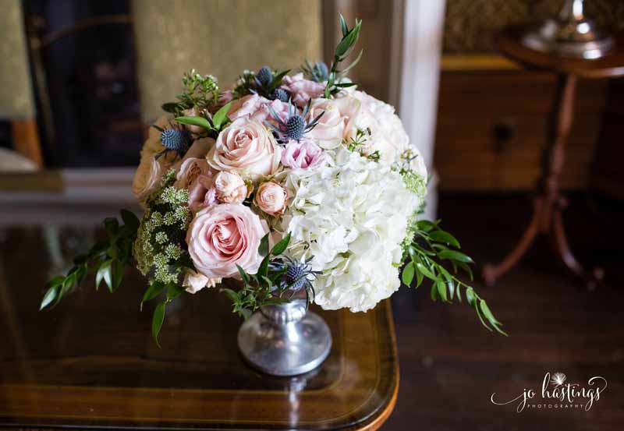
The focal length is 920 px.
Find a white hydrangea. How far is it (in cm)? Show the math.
Position in the image: (349, 229)
Endpoints: (345, 150), (354, 310)
Size in the image = sqrt((354 - 345)**2 + (310 - 150)**2) = 160 px
Real size ~ 15.9 cm
Distance from the camera = focal length * real size / size in the image = 920 * 15.9 / 160 = 91.4 cm
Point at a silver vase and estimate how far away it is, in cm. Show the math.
Position in the image: (285, 339)
Endpoints: (238, 340), (331, 338)
Size in the image = sqrt((331 - 238)**2 + (340 - 338)**2) = 93 px
Real size ~ 10.8 cm
Distance from the camera = focal length * real size / size in the image = 920 * 10.8 / 93 = 106.8 cm
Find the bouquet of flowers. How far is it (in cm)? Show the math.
Position in the image: (278, 199)
Endpoints: (104, 224), (425, 193)
Size in the image = sqrt((425 - 104)**2 + (224 - 193)**2) = 322 px
Real size ~ 32.4 cm
Distance from the camera = focal length * real size / size in the image = 920 * 32.4 / 322 = 92.6 cm
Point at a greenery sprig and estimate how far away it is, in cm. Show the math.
Position in the image: (440, 275)
Endpoints: (413, 227), (503, 334)
Size in the image = sqrt((503 - 413)**2 + (334 - 227)**2) = 140 px
Real size ~ 15.3 cm
Distance from the camera = focal length * real size / size in the image = 920 * 15.3 / 140 = 100.5 cm
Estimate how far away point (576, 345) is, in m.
1.58
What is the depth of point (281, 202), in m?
0.89
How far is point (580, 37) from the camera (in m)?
1.51
